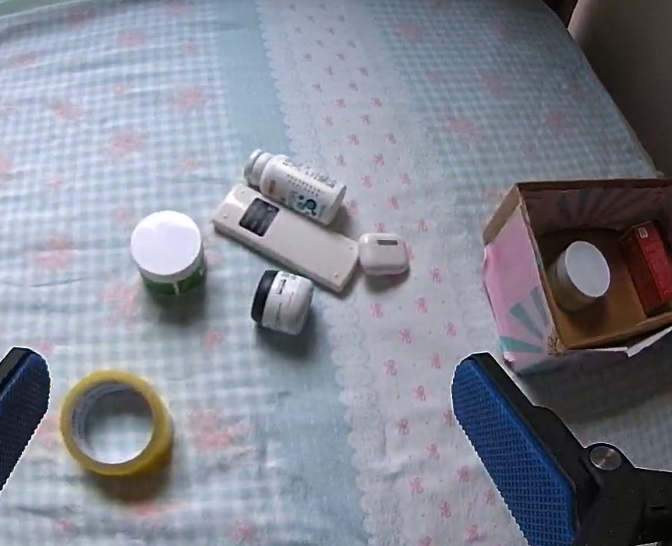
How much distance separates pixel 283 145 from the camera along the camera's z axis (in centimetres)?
55.5

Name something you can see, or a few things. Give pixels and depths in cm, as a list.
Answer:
- small white jar (282,299): 43.0 cm
- white earbud case (383,254): 49.2 cm
- white lid (169,256): 42.6 cm
- white remote (284,248): 48.9 cm
- pale blue checked sheet (97,116): 53.3 cm
- white-lidded jar (585,272): 48.9 cm

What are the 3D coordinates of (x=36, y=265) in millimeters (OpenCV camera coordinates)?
(-319, -1, 445)

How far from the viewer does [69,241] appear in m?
0.46

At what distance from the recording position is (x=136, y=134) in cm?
53.1

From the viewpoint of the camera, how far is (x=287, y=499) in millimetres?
399

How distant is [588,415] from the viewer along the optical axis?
0.46m

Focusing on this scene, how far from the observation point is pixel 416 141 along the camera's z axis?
0.58 metres

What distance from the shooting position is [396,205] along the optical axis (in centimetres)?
54.3

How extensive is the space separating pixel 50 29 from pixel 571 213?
789 mm

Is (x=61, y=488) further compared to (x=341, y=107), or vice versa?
(x=341, y=107)

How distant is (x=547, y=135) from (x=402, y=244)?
30.9 cm

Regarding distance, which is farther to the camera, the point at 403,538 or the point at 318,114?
the point at 318,114

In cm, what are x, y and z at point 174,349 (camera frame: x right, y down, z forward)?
(-15.3, 7.6, 44.1)

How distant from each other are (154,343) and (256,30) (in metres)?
0.47

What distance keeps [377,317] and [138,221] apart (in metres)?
0.27

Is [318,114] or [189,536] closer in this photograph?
[189,536]

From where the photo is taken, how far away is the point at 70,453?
377 millimetres
